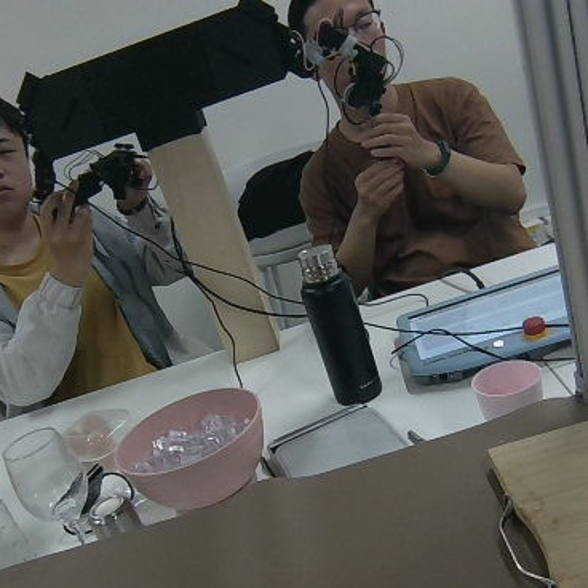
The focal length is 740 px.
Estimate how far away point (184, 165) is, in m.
1.185
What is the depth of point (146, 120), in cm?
115.7
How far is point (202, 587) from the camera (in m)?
0.644
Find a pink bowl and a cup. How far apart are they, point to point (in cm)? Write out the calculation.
Pink bowl: pixel (190, 486), depth ≈ 86.8 cm
Cup: pixel (507, 385), depth ≈ 85.1 cm
Gap across the image ≈ 38.3 cm
Depth gap = 86.8 - 85.1 = 1.7 cm
Straight-line distance = √(gap across the image² + depth gap²) = √(38.3² + 1.7²) = 38.3 cm
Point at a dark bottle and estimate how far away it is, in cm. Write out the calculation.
Location: (329, 301)
Edges: (314, 332), (360, 318)
Span in pixels = √((360 - 314)² + (332 - 318)²) = 48 px
Actual span ≈ 6.5 cm
Depth = focal length × actual span / span in pixels = 740 × 6.5 / 48 = 100.2 cm
